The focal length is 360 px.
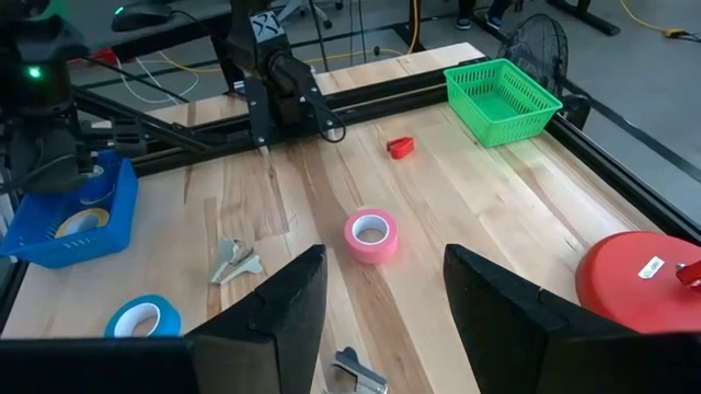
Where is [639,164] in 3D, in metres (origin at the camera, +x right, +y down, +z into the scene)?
(1.319, -0.154, 1.641)

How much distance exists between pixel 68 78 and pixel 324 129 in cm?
31.1

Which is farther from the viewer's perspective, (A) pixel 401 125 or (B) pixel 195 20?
(B) pixel 195 20

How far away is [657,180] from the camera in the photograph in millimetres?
1568

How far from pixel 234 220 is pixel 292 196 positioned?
82 mm

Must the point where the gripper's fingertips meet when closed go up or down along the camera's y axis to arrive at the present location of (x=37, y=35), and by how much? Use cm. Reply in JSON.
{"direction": "up", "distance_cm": 16.1}

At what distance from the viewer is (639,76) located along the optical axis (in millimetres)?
2151

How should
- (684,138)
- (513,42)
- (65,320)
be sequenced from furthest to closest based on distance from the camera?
(684,138)
(513,42)
(65,320)

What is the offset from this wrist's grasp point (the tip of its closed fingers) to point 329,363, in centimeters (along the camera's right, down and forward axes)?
(-3.7, 13.8, 22.4)

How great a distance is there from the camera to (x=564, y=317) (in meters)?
0.063

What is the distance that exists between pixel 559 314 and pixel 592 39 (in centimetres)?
316.1

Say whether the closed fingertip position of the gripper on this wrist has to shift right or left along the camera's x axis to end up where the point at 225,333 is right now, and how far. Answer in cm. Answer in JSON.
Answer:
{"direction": "left", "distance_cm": 3.2}

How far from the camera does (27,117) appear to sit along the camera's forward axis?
0.335m

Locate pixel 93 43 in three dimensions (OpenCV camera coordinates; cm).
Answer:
(-56.1, -33.0, 74.7)

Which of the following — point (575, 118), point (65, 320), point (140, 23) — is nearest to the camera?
point (65, 320)

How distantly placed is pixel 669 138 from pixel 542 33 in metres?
0.895

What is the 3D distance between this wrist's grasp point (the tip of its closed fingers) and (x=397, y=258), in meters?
0.304

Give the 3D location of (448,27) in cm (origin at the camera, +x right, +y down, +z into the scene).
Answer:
(71.4, -132.5, 275.1)

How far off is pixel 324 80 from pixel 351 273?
43.3cm

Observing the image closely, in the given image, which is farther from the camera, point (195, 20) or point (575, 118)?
point (195, 20)

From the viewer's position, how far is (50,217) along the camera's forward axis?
444mm

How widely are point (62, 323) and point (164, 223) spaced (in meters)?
0.149

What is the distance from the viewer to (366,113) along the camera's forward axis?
588 millimetres

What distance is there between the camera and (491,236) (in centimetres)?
41.7

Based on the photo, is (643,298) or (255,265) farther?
(255,265)

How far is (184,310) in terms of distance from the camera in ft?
1.252

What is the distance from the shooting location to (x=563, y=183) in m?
0.466
